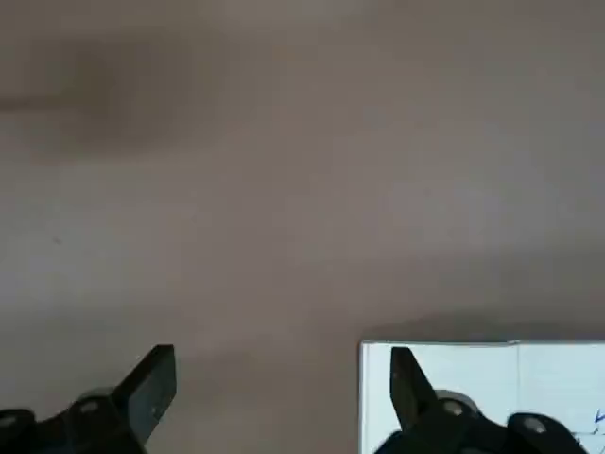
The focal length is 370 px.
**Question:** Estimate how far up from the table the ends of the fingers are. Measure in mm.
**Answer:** 181

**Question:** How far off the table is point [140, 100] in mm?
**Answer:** 0

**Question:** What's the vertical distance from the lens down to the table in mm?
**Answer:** 341

